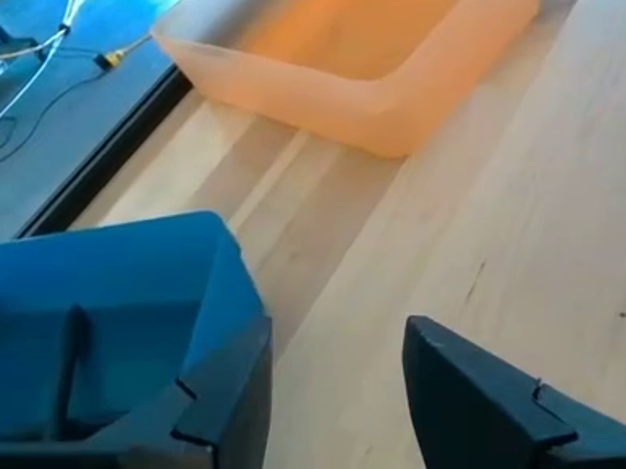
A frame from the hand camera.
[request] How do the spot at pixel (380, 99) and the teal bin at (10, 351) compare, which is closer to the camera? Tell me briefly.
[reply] The spot at pixel (380, 99), it seems.
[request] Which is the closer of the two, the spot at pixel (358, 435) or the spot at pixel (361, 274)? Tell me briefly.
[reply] That's the spot at pixel (358, 435).
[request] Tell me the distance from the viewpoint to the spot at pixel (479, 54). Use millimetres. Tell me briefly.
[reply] Around 341 millimeters.
